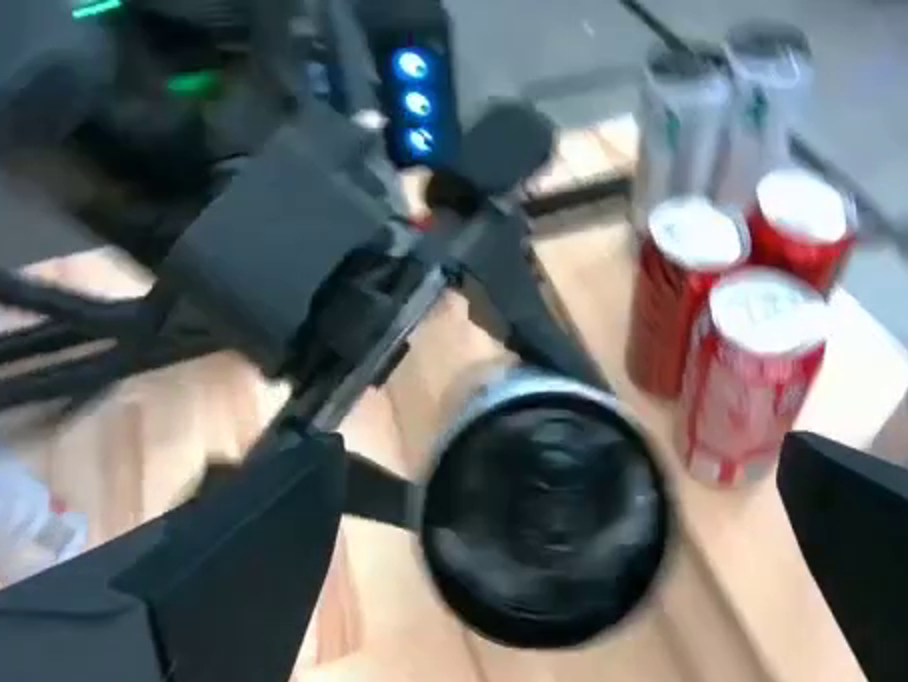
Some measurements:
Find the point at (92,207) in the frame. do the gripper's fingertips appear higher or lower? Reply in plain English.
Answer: In the frame, the gripper's fingertips appear lower than the point at (92,207).
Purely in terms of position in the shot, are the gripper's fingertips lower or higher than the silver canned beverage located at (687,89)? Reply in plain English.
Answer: The gripper's fingertips are lower in the shot.
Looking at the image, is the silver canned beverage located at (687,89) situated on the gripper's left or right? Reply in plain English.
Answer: I'd say right.
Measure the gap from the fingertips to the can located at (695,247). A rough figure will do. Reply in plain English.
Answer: Looks like 27 cm.
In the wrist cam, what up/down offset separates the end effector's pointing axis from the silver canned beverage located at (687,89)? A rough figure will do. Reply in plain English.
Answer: 7 cm up in the wrist view.
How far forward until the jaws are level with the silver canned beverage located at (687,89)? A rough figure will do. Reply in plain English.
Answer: Estimated 35 cm.
